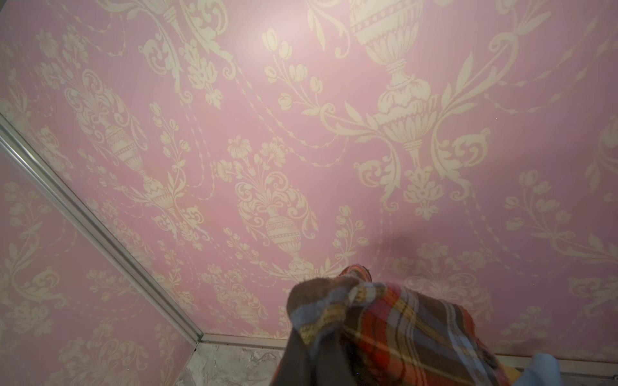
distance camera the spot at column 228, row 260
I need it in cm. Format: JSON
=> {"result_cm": 57.9}
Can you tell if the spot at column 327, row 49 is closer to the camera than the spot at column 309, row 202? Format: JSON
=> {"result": true}
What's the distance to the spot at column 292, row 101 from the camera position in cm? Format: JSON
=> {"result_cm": 32.7}
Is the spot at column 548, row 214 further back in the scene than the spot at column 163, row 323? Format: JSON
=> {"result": false}
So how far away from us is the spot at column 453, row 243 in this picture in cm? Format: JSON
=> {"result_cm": 37.6}
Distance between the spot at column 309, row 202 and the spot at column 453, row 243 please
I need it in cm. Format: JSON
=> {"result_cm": 26.1}
